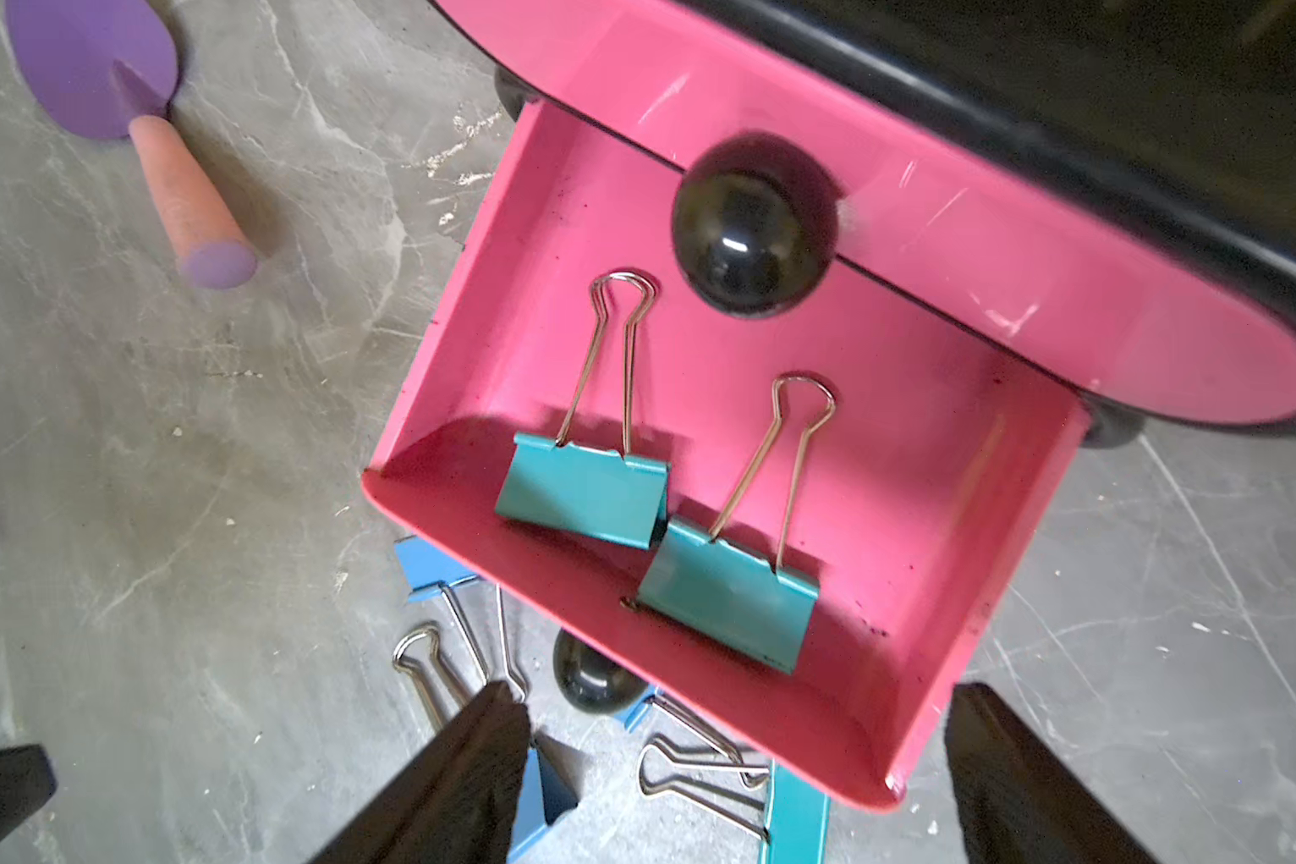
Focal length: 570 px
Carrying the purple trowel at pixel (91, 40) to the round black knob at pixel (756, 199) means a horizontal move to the right in the frame.
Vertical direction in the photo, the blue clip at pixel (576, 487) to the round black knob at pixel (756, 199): up.
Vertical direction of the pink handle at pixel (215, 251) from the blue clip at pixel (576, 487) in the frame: up
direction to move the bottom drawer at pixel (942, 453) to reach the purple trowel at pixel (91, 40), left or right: left
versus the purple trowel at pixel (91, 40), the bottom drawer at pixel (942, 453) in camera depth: closer
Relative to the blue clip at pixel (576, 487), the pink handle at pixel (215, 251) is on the left in the image.
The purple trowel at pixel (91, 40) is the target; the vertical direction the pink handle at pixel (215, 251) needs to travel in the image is up.
